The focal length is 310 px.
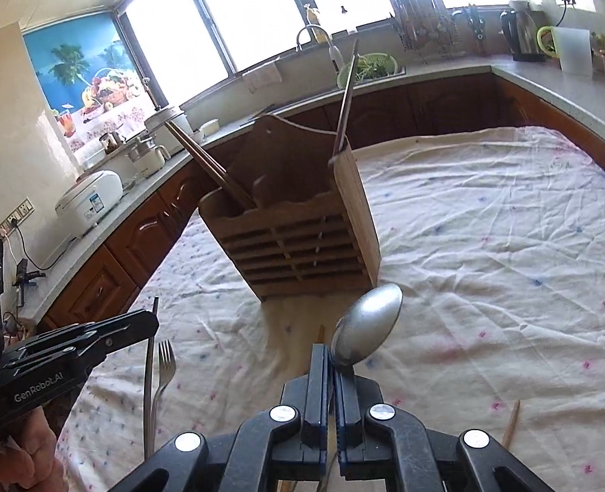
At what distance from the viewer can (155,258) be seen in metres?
1.21

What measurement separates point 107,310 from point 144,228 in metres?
0.38

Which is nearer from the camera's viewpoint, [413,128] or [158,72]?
[413,128]

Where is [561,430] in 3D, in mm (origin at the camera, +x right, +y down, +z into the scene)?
(169, 118, 118)

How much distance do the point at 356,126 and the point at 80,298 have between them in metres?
1.26

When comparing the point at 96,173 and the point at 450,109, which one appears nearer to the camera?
the point at 450,109

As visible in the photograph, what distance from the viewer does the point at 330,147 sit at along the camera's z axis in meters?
0.28

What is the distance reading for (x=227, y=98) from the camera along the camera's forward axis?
6.023 ft

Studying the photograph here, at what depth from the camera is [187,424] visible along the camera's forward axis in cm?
25.1

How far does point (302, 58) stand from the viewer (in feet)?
5.07

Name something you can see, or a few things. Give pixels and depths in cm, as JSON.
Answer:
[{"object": "metal spoon", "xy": [366, 325], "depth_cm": 9.9}]

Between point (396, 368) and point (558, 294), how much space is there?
0.16m

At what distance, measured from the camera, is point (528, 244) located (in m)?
0.26

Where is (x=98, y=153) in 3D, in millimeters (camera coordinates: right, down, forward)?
(-1243, -585, 1503)

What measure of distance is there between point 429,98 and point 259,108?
3.634 feet

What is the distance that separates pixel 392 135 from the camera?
3.915 ft

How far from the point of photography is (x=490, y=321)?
214 mm

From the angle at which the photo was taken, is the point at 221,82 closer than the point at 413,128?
No
